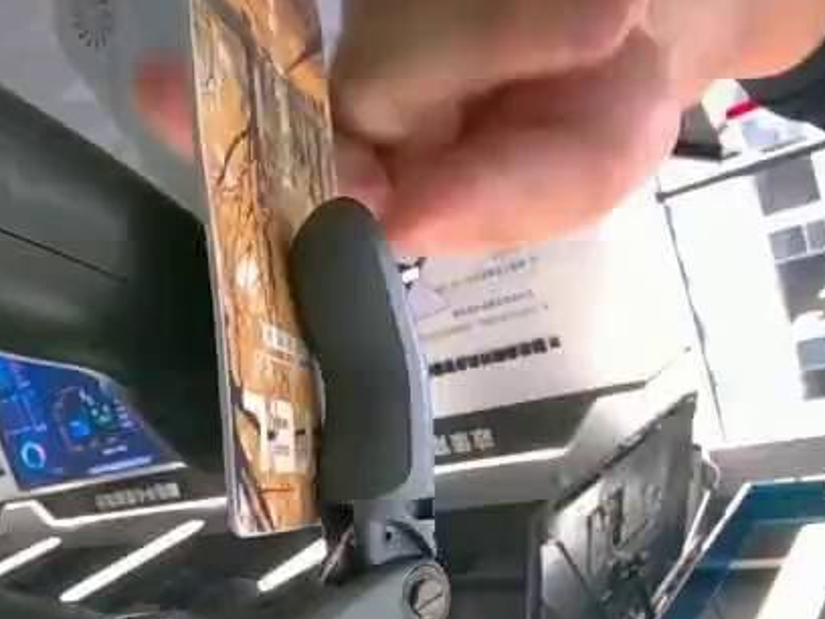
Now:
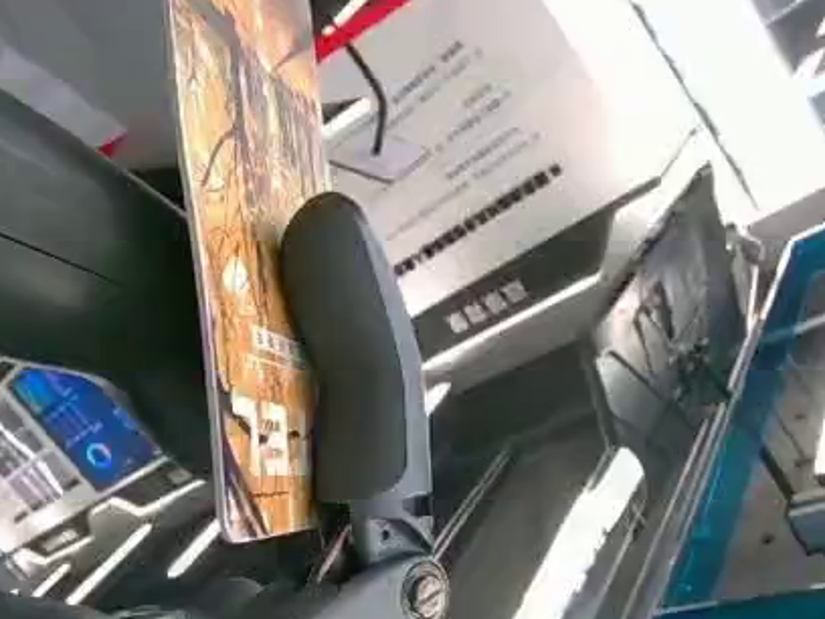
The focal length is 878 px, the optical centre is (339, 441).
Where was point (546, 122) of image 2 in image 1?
[559, 297]
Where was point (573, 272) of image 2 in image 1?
[541, 439]
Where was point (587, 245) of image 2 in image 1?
[561, 419]
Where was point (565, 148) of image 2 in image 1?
[568, 326]
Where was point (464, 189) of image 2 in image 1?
[466, 329]
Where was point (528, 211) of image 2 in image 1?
[519, 371]
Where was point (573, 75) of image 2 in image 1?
[597, 264]
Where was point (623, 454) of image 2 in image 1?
out of view
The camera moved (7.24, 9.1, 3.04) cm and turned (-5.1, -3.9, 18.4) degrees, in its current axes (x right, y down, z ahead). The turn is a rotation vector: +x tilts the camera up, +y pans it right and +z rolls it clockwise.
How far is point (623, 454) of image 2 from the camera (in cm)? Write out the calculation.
Same point in image 1: out of view, so can't triangulate
Estimated depth ≈ 288.7 cm
